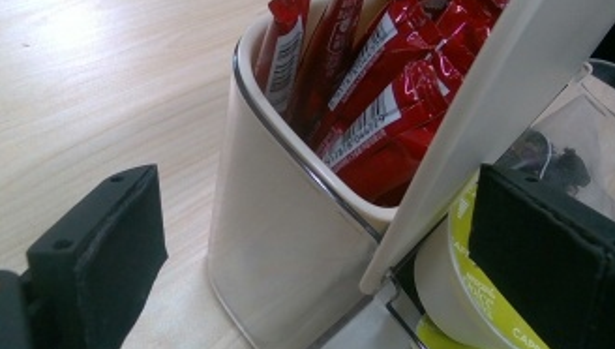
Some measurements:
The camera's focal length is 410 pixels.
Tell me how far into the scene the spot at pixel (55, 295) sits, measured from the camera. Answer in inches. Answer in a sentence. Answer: The spot at pixel (55, 295) lies at roughly 2.4 inches from the camera.
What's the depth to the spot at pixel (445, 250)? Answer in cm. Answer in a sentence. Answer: From where the picture was taken, the spot at pixel (445, 250) is about 12.0 centimetres away.
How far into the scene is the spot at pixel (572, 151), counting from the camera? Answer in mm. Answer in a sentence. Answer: In camera coordinates, the spot at pixel (572, 151) has a depth of 197 millimetres.
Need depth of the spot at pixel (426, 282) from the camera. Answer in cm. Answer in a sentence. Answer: The spot at pixel (426, 282) appears at a camera distance of 13.4 centimetres.
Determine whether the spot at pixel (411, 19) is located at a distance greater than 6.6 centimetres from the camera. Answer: yep
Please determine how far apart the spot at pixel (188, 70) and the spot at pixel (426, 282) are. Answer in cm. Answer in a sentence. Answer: The direct distance between the spot at pixel (188, 70) and the spot at pixel (426, 282) works out to 23.8 centimetres.
